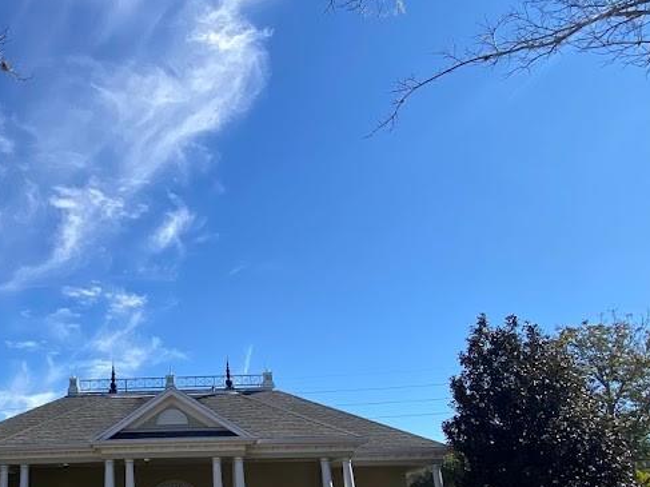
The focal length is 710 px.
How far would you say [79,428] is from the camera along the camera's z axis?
20995 millimetres

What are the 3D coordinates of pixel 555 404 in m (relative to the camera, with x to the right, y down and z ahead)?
(6.08, 4.60, 21.45)

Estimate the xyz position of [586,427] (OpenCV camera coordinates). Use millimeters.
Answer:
(6823, 5168, 21277)

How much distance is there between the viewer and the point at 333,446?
787 inches

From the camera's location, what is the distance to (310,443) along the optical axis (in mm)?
19866

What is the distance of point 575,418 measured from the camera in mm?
21309

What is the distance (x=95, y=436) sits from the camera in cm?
1868

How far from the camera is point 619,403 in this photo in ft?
105

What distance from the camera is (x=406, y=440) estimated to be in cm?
2333

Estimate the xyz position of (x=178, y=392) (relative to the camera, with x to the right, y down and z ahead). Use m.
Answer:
(-4.06, 4.13, 19.10)

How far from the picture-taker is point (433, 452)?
22.5 m

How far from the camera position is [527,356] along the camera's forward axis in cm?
2224
